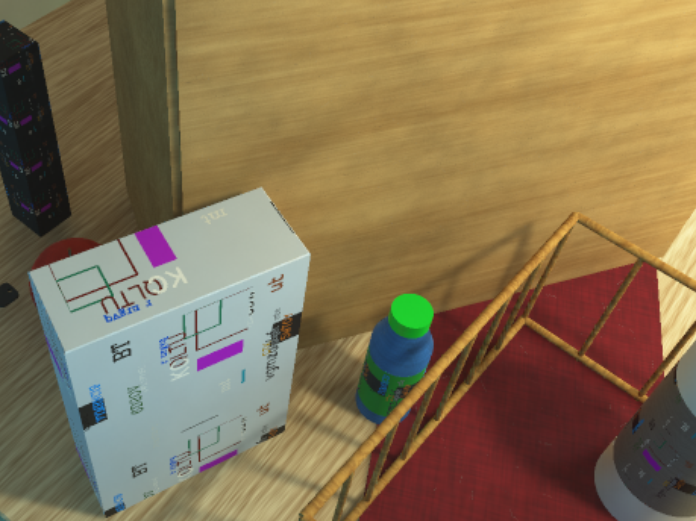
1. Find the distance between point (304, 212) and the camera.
0.570 m
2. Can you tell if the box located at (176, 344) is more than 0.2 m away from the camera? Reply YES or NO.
YES
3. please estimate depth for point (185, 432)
0.569 m
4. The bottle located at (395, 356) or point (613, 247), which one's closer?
The bottle located at (395, 356)
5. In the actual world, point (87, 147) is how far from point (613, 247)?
0.525 m
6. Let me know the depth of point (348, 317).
0.703 m
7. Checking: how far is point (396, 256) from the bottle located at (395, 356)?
0.090 m
